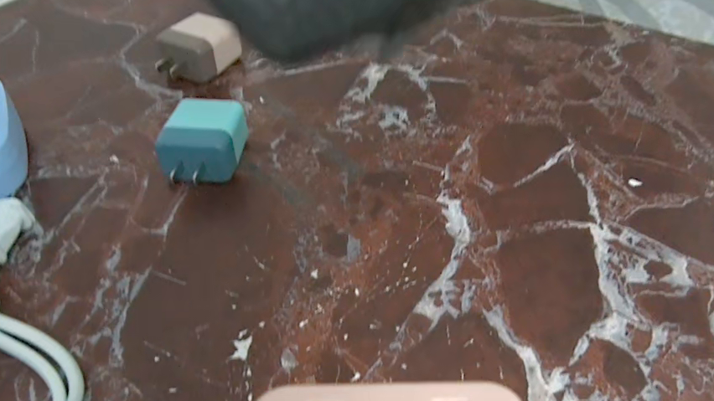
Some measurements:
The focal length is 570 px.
In the image, does the beige plug seen at (x=199, y=48) appear up or down from the loose teal plug seen at (x=203, y=144)?
=> Up
Quick check: is the loose teal plug seen at (x=203, y=144) less than 0.065 meters wide? Write 1 for yes and 0 for no.
=> 1
To be centred horizontally in the shot, must the beige plug seen at (x=199, y=48) move to the right or to the left?
=> Right
Should the loose teal plug seen at (x=203, y=144) go left or right if it is to be horizontally centred in this photo?
=> Right
